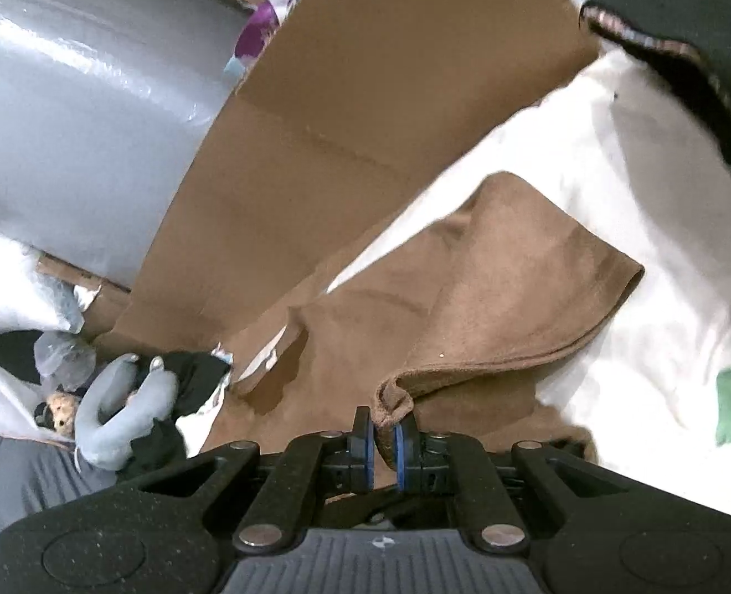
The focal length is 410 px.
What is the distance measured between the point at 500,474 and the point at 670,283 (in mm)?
198

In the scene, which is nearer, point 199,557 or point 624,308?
point 199,557

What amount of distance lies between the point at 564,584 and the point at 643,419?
0.19 meters

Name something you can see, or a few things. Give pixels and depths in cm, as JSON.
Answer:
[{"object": "brown garment", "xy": [506, 298], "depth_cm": 24.1}, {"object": "white printed bedsheet", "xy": [667, 253], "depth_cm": 20.5}]

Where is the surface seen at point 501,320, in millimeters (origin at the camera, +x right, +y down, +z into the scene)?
(81, 14, 235)

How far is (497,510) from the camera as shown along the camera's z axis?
2.40 inches

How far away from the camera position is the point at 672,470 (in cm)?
15.6

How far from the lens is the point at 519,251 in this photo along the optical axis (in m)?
0.25

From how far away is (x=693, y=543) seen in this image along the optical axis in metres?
0.04

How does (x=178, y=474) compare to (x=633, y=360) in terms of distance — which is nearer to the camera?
(x=178, y=474)

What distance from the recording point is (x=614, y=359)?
210mm

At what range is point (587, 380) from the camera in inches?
8.66

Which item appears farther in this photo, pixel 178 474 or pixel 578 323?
pixel 578 323

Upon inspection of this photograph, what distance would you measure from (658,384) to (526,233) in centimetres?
13.0

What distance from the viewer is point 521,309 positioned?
0.24 m

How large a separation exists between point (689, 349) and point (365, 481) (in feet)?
0.65

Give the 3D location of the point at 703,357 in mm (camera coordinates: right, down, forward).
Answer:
(183, 30, 166)

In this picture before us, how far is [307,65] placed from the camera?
0.30 meters
